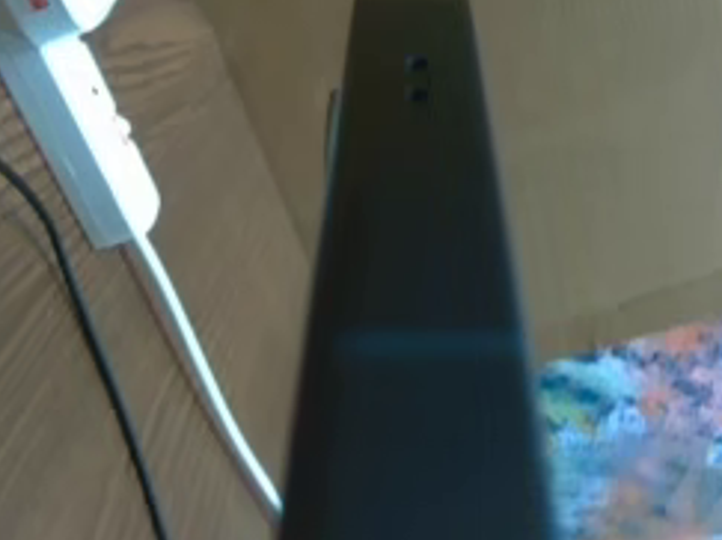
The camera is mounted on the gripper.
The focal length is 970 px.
Estimate the distance between the camera and pixel column 90, row 407. No need to be exact. Answer in a sentence.
Pixel column 90, row 407 is at a depth of 447 mm.
Where along the depth axis is the socket at column 43, row 4, counting from the camera? No need to be exact. Answer in a sentence.
Looking through the camera, the socket at column 43, row 4 is about 441 mm away.
So how far away from us is the thin black charger at column 158, row 523 in this picture? No need to be exact. Answer in a sentence.
The distance between the lens and the thin black charger at column 158, row 523 is 472 mm.
What depth would a depth sensor at the camera report for pixel column 7, row 407? No need to be exact. Answer in a sentence.
From where the picture was taken, pixel column 7, row 407 is about 386 mm away.
Work out how far pixel column 158, row 176 is from the camera's viewpoint. No need to be exact. Answer in a sentence.
Looking through the camera, pixel column 158, row 176 is about 630 mm away.
Which is closer to the camera if you compare pixel column 658, row 238 and pixel column 31, row 158? Answer in a sentence.
Looking at pixel column 658, row 238 and pixel column 31, row 158, the camera sits closer to pixel column 31, row 158.
Could you estimate how far pixel column 144, row 372 is from the camera? No need to be exact. Answer in a sentence.
Pixel column 144, row 372 is at a depth of 512 mm.
Q: distance between the socket at column 43, row 4 and the thin black charger at column 158, row 523? No need to be exact. Answer in a sentence.
Between the socket at column 43, row 4 and the thin black charger at column 158, row 523, the distance is 243 mm.
